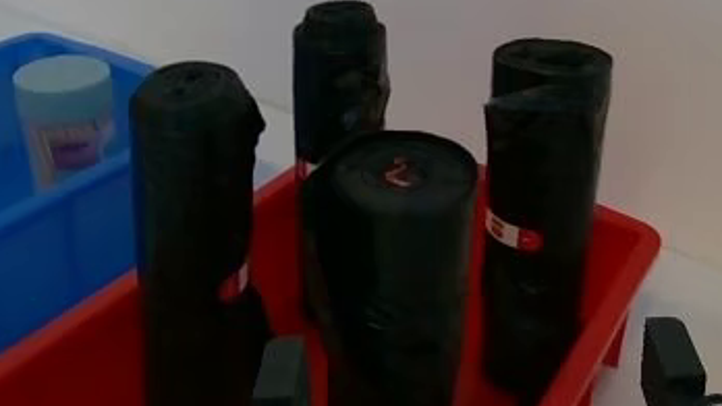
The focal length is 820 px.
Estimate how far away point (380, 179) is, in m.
0.231
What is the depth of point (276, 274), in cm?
39.3
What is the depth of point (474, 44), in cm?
50.4
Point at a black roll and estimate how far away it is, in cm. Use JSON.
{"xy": [196, 117], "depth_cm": 25.3}
